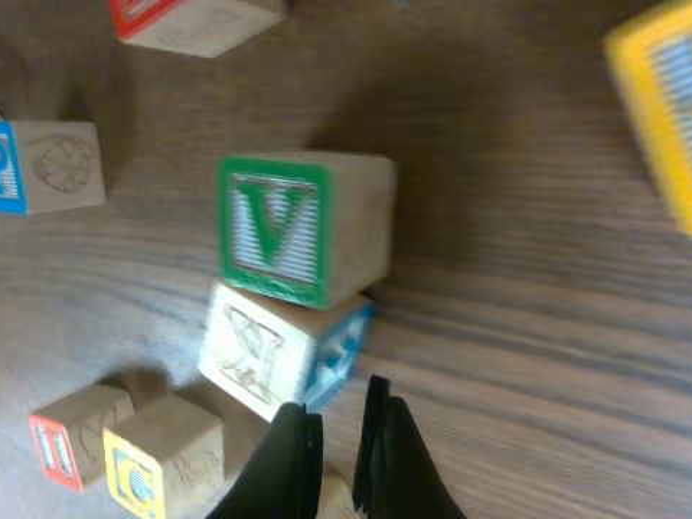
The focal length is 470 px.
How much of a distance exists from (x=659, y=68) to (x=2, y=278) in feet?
0.923

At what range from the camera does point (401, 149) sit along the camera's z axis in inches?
4.53

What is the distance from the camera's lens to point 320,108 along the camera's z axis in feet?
0.403

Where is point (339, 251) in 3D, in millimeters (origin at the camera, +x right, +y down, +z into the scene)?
(-1, -2, 98)

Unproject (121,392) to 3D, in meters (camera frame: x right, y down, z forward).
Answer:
(-0.098, 0.059, 0.198)

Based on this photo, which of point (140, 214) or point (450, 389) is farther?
point (140, 214)

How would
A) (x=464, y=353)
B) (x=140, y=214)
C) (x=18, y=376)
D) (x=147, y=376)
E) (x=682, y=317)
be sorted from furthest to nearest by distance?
(x=18, y=376), (x=147, y=376), (x=140, y=214), (x=464, y=353), (x=682, y=317)

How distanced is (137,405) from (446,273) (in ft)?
0.500

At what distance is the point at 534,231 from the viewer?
105 millimetres

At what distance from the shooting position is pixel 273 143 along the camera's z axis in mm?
132

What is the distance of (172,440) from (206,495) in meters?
0.028

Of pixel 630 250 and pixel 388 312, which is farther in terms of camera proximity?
pixel 388 312

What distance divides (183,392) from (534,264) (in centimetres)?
13.7

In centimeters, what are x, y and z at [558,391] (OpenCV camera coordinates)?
(4.9, 3.0, 11.1)

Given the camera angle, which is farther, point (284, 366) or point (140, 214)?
point (140, 214)

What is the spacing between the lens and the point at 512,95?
10.1 cm

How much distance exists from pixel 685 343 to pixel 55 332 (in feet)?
0.792

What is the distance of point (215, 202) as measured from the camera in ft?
0.486

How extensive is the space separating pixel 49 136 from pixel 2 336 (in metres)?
0.158

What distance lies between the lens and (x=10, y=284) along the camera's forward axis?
22.9 centimetres

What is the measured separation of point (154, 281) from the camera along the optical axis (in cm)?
17.2

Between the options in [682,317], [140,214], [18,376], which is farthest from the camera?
[18,376]

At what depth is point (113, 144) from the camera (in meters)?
0.166
